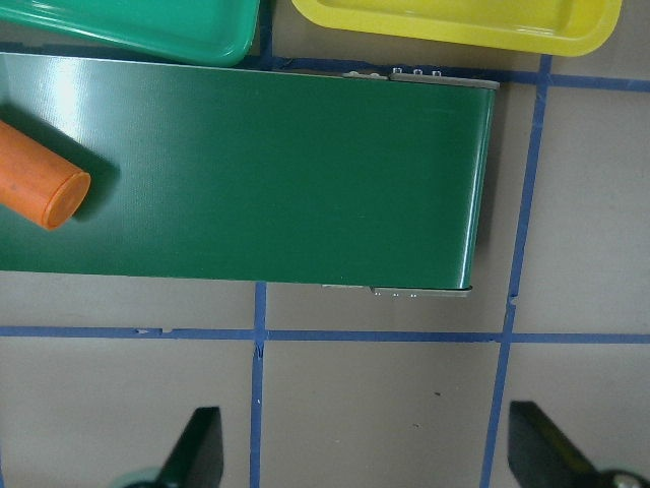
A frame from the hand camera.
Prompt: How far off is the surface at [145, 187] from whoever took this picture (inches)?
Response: 13.1

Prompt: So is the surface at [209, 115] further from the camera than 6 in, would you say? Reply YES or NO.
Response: YES

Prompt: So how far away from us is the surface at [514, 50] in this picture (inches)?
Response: 15.7

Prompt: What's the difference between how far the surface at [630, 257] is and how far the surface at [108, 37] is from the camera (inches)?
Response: 4.0

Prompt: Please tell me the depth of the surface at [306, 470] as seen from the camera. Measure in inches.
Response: 18.8

